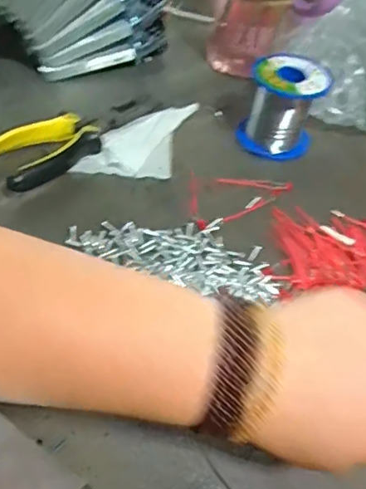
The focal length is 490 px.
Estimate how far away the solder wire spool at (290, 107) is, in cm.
43.2
